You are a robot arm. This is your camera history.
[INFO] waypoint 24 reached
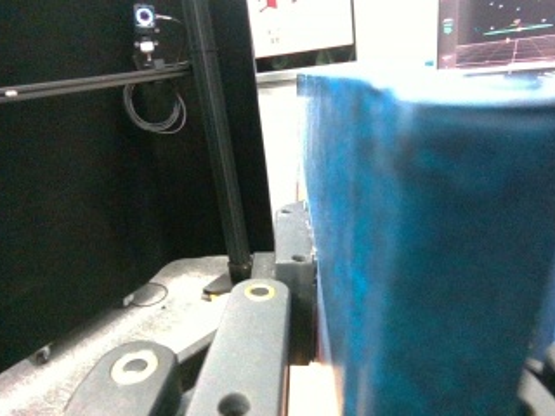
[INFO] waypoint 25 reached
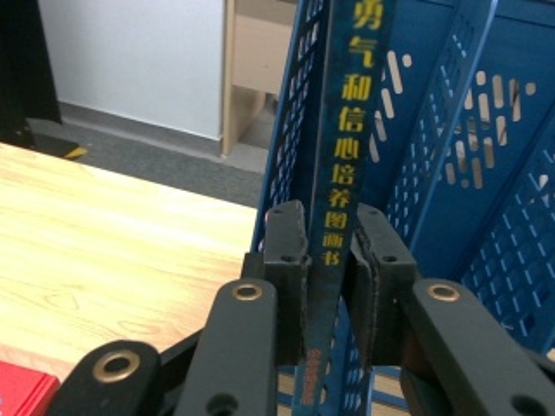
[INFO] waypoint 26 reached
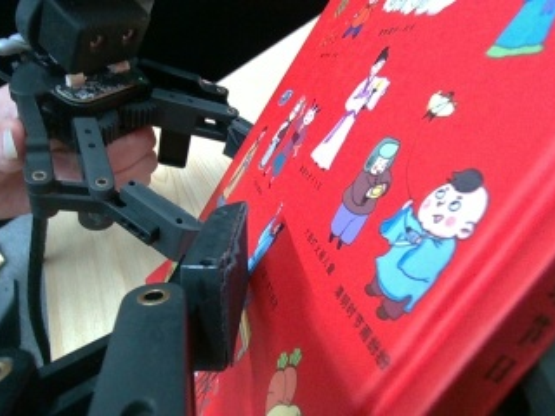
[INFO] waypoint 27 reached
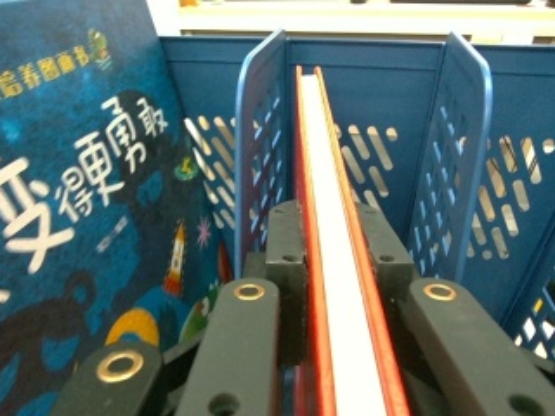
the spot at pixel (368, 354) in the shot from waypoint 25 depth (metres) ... 0.08
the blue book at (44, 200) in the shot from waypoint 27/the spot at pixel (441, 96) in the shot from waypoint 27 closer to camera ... blue book at (44, 200) in the shot from waypoint 27
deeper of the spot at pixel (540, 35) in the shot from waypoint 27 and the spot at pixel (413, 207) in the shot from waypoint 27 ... spot at pixel (540, 35) in the shot from waypoint 27
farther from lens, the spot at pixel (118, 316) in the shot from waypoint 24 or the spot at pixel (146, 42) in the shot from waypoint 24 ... spot at pixel (118, 316) in the shot from waypoint 24
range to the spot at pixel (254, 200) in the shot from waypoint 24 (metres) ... 1.73
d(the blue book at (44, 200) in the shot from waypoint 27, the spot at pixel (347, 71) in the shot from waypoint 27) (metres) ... 0.15
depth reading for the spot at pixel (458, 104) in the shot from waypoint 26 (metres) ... 0.07
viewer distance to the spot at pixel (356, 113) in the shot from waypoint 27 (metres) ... 0.21
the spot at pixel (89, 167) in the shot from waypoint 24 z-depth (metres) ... 1.44
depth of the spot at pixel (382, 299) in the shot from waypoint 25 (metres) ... 0.08
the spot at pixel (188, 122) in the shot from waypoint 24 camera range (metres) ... 1.64
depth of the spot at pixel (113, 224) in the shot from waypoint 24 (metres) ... 1.58
